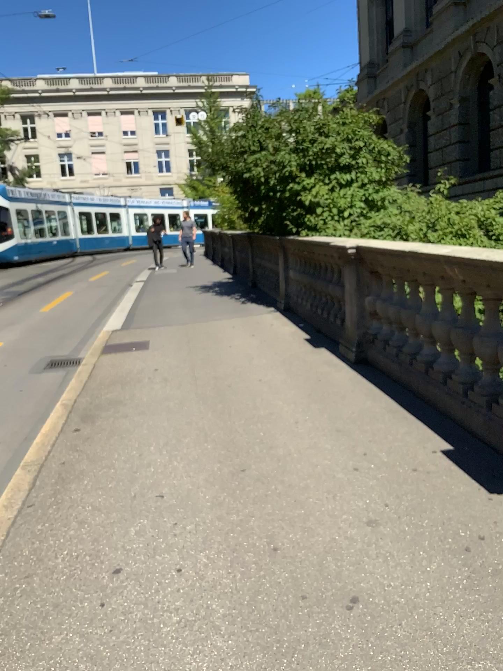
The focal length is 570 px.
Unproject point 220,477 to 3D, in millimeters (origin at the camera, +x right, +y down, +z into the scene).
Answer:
(-175, 775, 3057)

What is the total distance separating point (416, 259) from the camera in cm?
377

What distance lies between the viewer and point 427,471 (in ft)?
9.51

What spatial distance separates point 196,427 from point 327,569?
173cm

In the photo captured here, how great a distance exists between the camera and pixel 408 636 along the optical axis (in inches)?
71.9

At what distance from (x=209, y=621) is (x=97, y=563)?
2.09ft

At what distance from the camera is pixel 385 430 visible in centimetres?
346

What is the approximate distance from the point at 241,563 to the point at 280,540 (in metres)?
0.22

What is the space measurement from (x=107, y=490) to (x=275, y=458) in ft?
3.05

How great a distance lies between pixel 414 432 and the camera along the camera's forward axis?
11.1ft

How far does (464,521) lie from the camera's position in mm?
2447

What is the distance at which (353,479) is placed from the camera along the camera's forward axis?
2.89 meters

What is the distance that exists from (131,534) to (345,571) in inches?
38.8

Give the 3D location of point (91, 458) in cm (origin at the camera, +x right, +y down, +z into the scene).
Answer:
(-96, 75, 338)

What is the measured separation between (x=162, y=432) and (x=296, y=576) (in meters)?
1.75

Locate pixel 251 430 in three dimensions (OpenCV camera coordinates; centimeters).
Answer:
(-1, 62, 366)

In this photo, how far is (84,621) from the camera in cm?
203

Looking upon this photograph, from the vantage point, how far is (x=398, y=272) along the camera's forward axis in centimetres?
407
